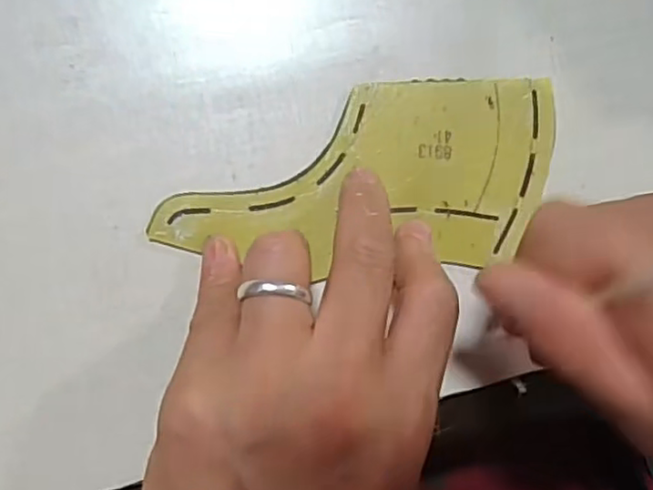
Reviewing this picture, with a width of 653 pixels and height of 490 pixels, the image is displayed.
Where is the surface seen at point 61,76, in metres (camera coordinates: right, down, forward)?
(-0.095, -0.061, 0.236)

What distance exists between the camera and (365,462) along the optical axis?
0.595 ft

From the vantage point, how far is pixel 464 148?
242 millimetres

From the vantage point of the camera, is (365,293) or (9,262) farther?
(9,262)

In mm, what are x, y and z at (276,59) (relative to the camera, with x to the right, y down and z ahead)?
(-19, -70, 241)

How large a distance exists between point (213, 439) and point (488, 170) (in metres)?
0.140

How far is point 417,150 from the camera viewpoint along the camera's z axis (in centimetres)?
24.2

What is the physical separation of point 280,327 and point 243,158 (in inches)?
3.26

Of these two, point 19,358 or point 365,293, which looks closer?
point 365,293

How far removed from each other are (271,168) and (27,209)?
0.292ft

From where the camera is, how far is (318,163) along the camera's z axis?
0.241m

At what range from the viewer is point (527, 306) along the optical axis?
165 millimetres

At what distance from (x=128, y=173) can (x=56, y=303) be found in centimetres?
5.4

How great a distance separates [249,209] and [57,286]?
0.074 meters

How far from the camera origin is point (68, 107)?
237 mm

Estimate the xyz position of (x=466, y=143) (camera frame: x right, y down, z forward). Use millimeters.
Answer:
(54, -39, 242)

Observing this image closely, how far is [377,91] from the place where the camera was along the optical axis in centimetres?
24.0

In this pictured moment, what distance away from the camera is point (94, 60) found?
0.238 m

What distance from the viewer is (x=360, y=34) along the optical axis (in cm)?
24.0

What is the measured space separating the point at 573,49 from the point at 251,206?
14.0cm
